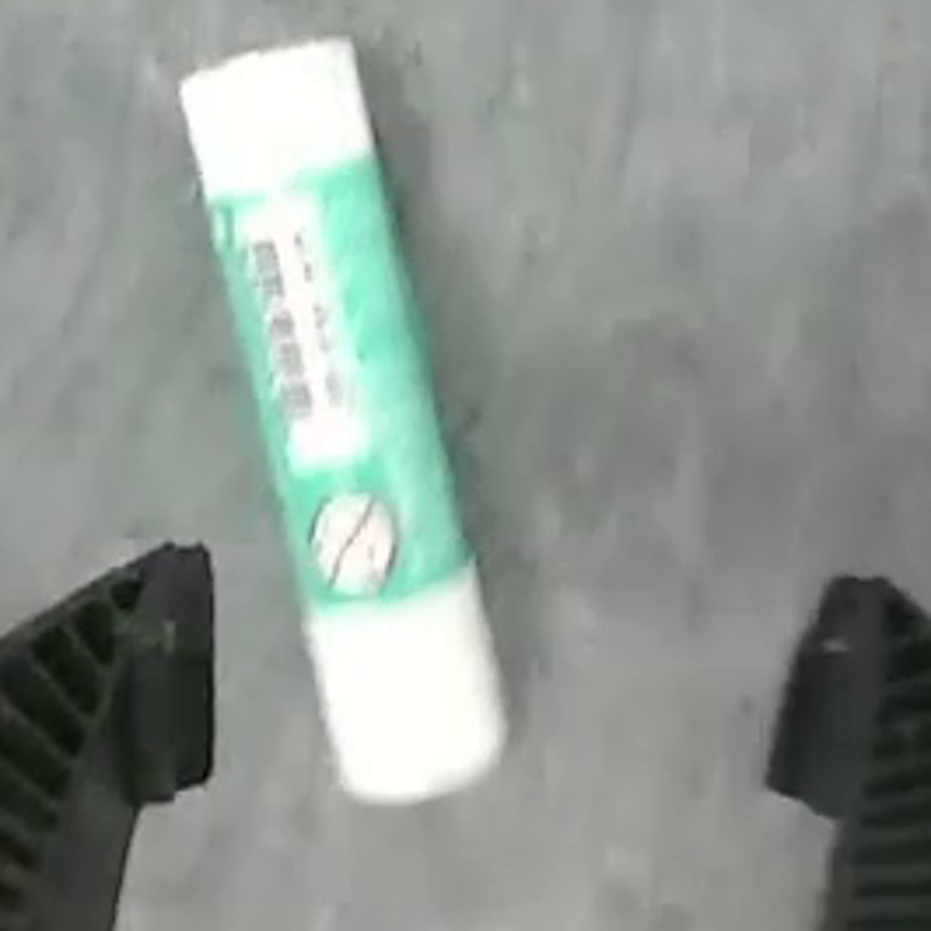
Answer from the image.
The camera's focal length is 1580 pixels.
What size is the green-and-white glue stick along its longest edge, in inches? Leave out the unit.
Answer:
3.6
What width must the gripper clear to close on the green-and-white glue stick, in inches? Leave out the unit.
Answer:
0.8
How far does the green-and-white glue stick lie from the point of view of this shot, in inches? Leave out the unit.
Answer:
7.4
